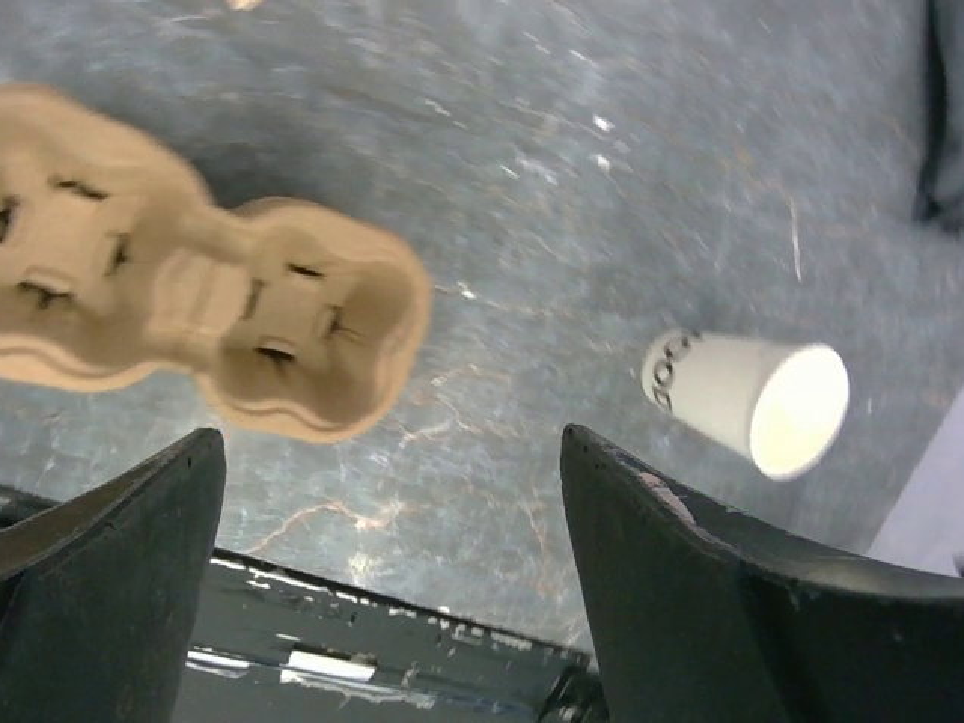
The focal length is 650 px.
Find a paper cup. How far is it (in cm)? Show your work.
Position in the image: (752, 390)
Edge pixels: (713, 439), (775, 343)
Apparent size = sqrt((775 - 713)^2 + (439 - 343)^2) = 114 px
Real size: about 7.4 cm
Distance = focal length * real size / apparent size = 650 * 7.4 / 114 = 42.2 cm
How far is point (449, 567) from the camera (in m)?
0.47
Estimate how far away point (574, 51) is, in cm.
40.1
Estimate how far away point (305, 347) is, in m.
0.34
